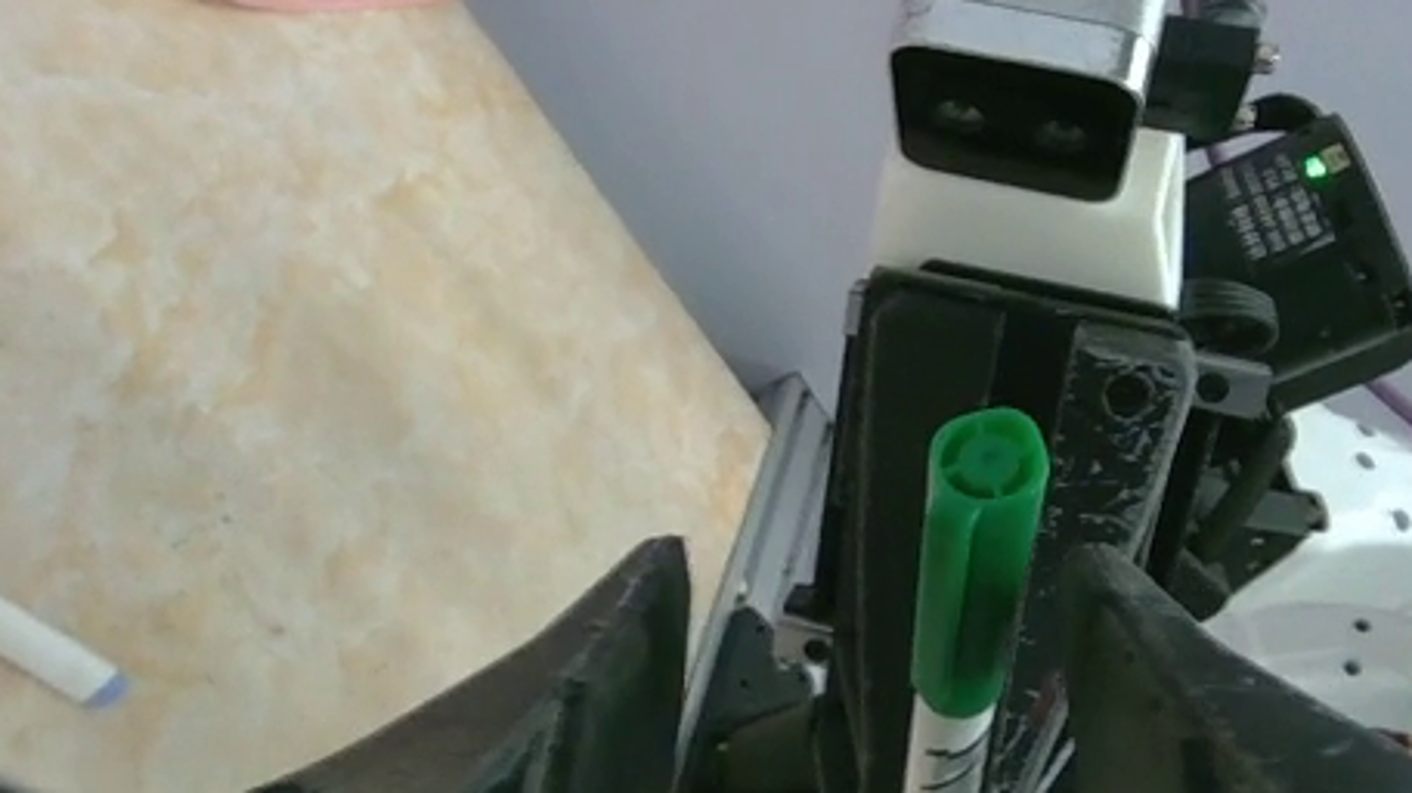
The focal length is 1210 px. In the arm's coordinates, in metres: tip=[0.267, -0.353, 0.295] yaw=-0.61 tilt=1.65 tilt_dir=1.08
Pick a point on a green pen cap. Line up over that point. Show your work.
Green pen cap: at (986, 460)
Where the gripper would land: below the picture
Gap right in the picture: about -0.009 m
Gap up in the picture: about 0.001 m
Picture right, in the arm's axes = (cos(yaw), sin(yaw)) = (cos(-0.61), sin(-0.61)) = (0.820, -0.573)
Picture up, in the arm's axes = (-sin(yaw), cos(yaw)) = (0.573, 0.820)
Move = gap right * picture right + gap up * picture up = -0.009 * (0.820, -0.573) + 0.001 * (0.573, 0.820) = (-0.007, 0.006) m
Target = tip + move = (0.267, -0.353) + (-0.007, 0.006) = (0.260, -0.347) m
Length of the move = sqrt((-0.007)^2 + 0.006^2) = 0.009 m
Lined up before moving (within 0.02 m)? 0.009 < 0.02, so yes
